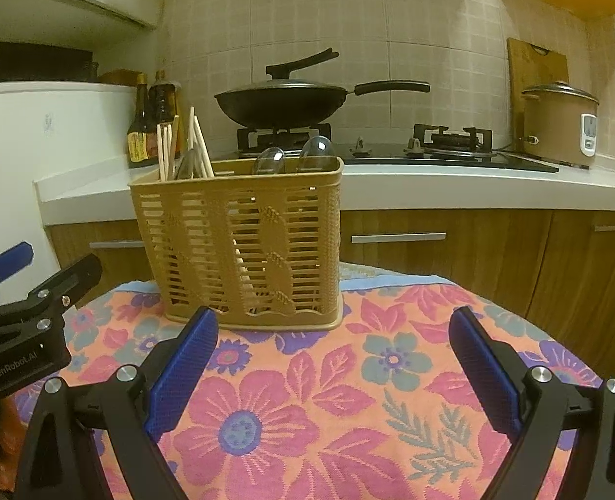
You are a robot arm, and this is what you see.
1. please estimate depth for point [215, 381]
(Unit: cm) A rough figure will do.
Estimated at 22 cm.
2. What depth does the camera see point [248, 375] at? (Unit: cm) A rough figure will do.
Roughly 22 cm from the viewpoint.
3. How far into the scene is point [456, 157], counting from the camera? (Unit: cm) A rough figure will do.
54 cm or so.
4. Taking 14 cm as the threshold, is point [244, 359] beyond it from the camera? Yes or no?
Yes.
